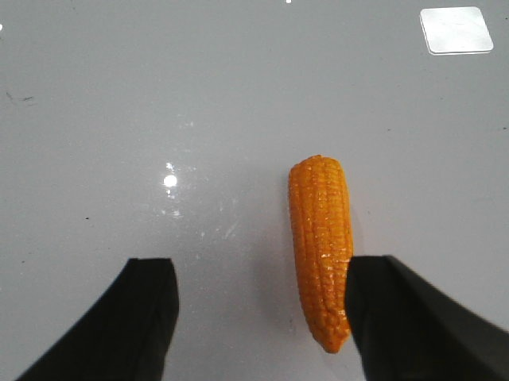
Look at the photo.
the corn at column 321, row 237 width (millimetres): 39
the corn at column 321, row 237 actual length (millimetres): 135
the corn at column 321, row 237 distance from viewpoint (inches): 10
